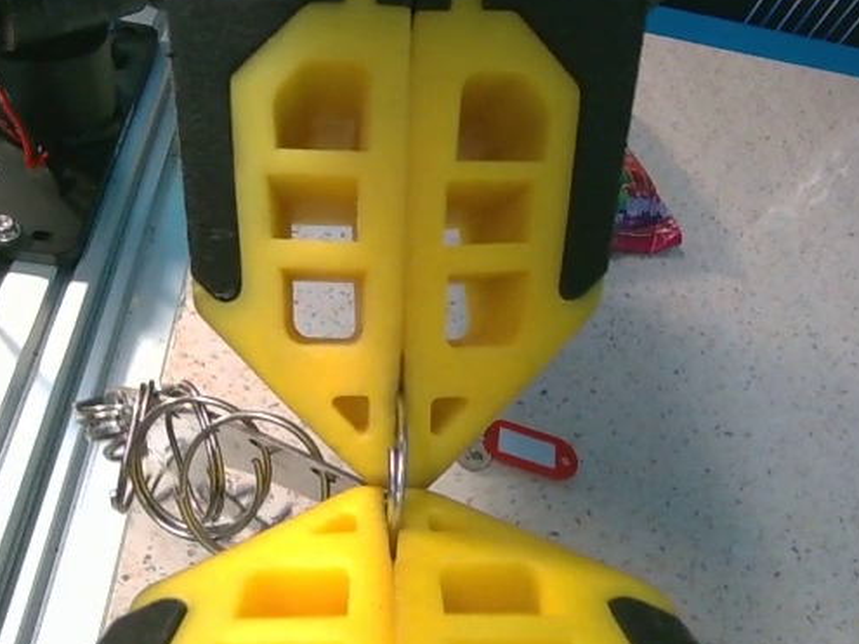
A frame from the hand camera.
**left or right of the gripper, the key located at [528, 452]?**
right

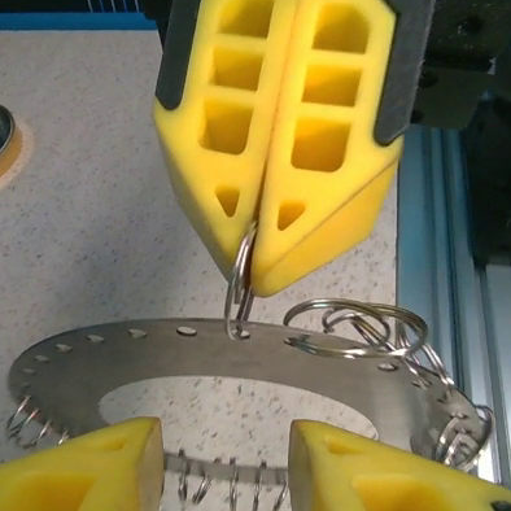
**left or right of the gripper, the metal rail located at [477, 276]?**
right

